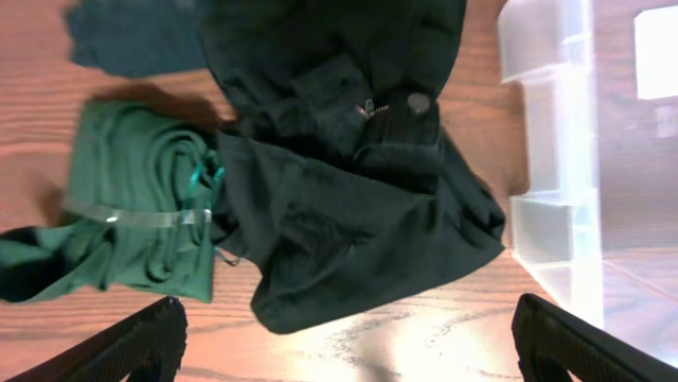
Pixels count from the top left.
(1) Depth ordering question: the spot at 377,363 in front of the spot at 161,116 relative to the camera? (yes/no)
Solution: no
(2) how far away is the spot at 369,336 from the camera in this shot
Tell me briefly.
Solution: The distance from the camera to the spot at 369,336 is 33.9 centimeters.
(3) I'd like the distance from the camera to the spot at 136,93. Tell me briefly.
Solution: The camera sees the spot at 136,93 at a depth of 32.5 centimeters.
